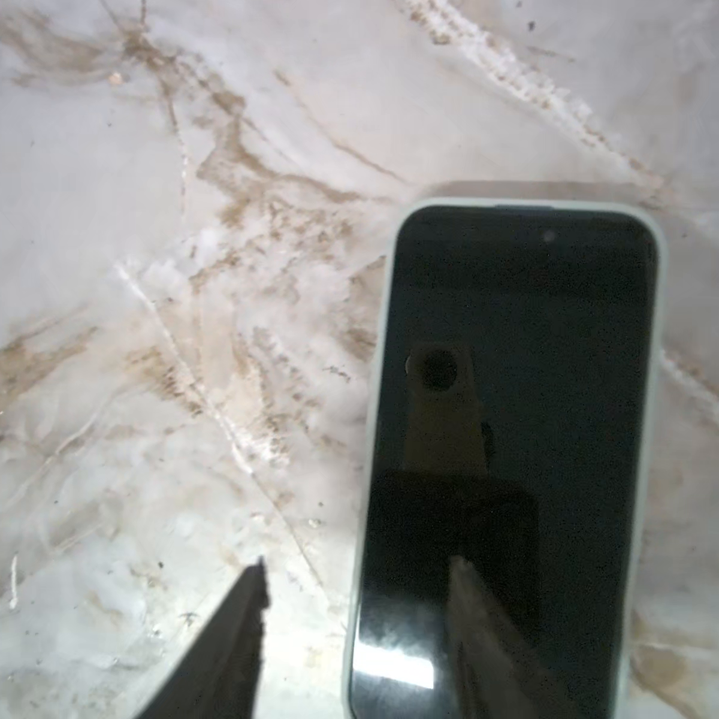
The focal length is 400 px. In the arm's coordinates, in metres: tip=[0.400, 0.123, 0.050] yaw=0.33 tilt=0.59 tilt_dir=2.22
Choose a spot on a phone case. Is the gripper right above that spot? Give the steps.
Phone case: pixel (647, 220)
Spot straight below the gripper: (372, 543)
Gap right in the picture: about 0.075 m
Gap up in the picture: about 0.084 m
Picture right, in the arm's axes = (cos(yaw), sin(yaw)) = (cos(0.33), sin(0.33)) = (0.946, 0.324)
Picture up, in the arm's axes = (-sin(yaw), cos(yaw)) = (-0.324, 0.946)
Move = gap right * picture right + gap up * picture up = 0.075 * (0.946, 0.324) + 0.084 * (-0.324, 0.946) = (0.044, 0.104) m
Goal = tip + move = (0.400, 0.123) + (0.044, 0.104) = (0.444, 0.227) m
Distance to move = sqrt(0.044^2 + 0.104^2) = 0.113 m
Lined up (within 0.02 m)? 0.113 >= 0.02, so no
